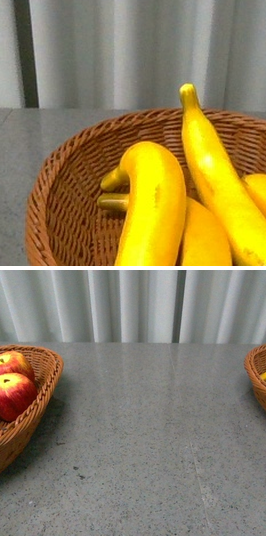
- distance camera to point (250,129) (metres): 0.45
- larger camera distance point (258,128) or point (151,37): point (151,37)
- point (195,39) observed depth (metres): 0.67
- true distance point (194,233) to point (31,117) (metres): 0.39
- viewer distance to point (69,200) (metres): 0.36
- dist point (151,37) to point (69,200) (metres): 0.36
